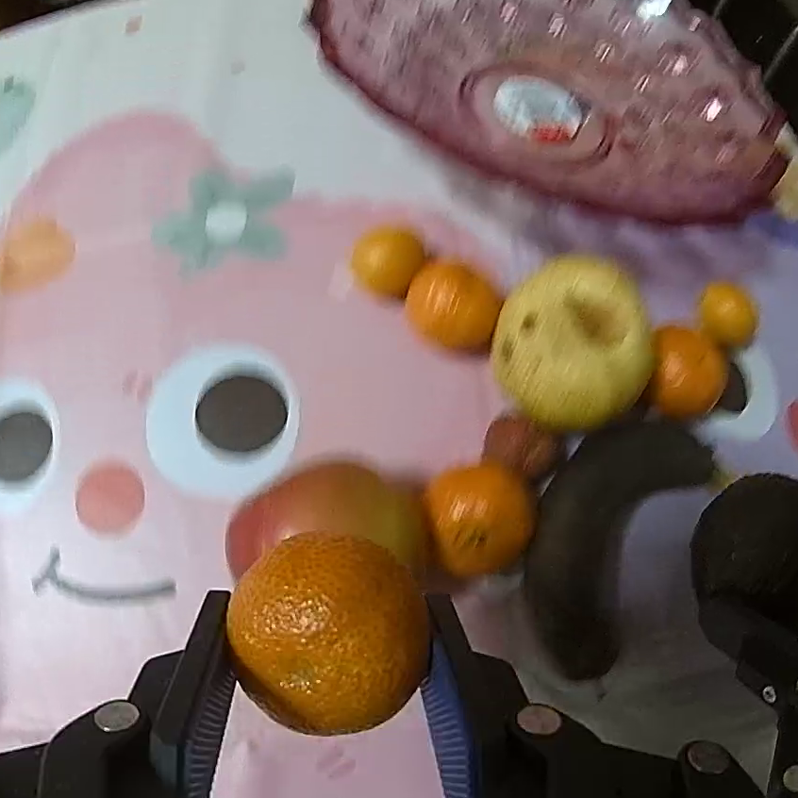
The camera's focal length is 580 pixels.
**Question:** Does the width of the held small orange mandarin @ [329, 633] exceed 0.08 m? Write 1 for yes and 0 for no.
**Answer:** 0

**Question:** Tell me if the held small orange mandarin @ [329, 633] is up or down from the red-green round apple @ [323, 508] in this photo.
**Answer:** down

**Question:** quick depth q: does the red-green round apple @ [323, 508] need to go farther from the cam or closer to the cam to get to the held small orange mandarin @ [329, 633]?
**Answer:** closer

